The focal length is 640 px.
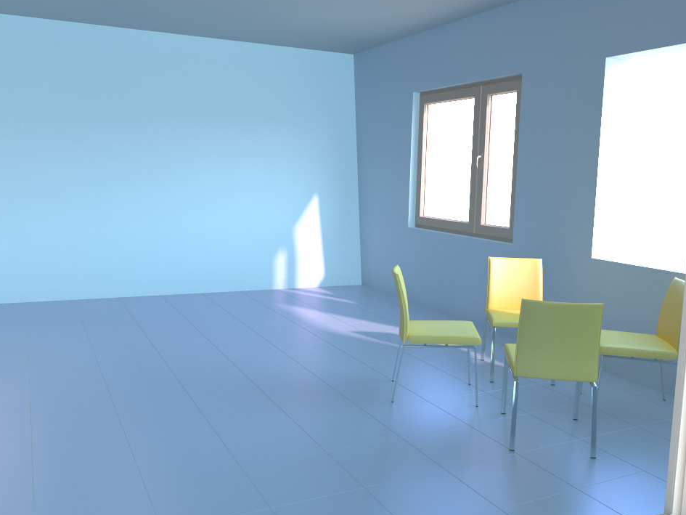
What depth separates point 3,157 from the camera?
5540 mm

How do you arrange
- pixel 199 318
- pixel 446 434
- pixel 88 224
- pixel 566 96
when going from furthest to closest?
pixel 88 224
pixel 199 318
pixel 566 96
pixel 446 434

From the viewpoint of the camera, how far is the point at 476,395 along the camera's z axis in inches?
135

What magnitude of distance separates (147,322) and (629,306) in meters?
3.51

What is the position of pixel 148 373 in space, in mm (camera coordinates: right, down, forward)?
(-1165, 695, 3867)

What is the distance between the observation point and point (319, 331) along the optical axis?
4972mm

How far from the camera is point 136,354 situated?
4.25 metres

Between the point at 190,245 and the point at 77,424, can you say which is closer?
the point at 77,424

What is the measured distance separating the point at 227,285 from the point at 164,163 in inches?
52.7

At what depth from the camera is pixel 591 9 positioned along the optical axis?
4095 millimetres

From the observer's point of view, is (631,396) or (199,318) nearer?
(631,396)

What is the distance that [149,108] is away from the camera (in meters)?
6.06

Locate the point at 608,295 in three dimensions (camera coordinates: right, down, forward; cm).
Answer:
(168, 24, 407)

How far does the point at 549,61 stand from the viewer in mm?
4438

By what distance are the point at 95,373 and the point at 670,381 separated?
11.0ft

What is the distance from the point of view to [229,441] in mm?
2944

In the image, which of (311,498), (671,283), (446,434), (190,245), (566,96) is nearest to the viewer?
(311,498)

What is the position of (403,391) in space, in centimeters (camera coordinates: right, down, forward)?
(34, 76, 366)

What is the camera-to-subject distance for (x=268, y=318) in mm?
5366

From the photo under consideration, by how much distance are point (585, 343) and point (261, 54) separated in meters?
4.85

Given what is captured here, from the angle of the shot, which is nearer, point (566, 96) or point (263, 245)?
point (566, 96)

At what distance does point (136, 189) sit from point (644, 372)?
14.8 feet

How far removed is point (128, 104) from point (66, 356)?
108 inches
